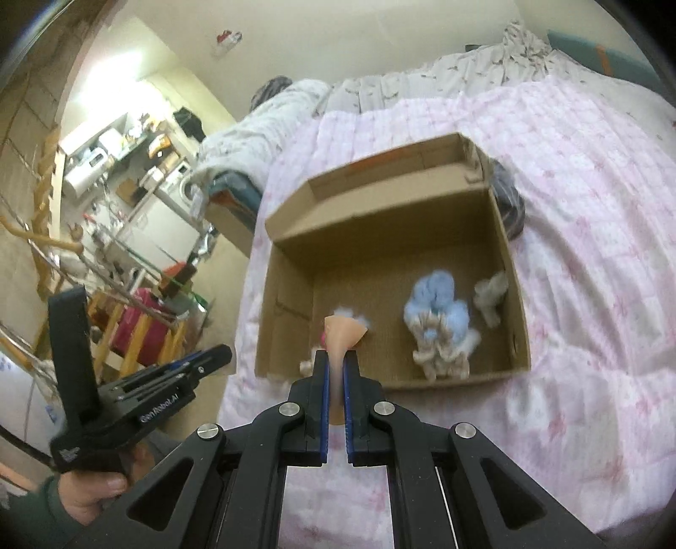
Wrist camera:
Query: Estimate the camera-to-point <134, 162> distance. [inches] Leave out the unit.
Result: 84.3
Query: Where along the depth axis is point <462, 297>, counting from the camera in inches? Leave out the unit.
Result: 11.5
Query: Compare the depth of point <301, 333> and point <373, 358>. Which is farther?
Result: point <301, 333>
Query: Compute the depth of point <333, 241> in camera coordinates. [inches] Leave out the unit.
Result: 13.2
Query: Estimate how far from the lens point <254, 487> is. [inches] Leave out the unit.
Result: 1.7
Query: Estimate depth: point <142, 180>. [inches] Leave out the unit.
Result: 81.3
